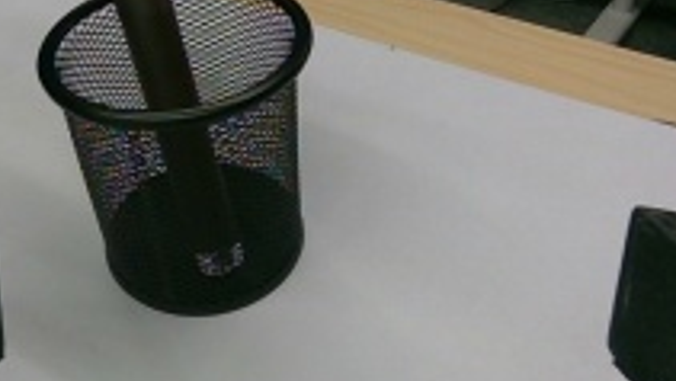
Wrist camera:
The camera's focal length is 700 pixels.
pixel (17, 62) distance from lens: 15.2 inches
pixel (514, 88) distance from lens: 14.7 inches
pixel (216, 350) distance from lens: 9.9 inches
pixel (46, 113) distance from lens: 13.9 inches
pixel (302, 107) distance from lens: 14.2 inches
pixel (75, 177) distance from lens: 12.5 inches
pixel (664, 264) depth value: 3.3 inches
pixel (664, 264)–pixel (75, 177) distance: 11.2 inches
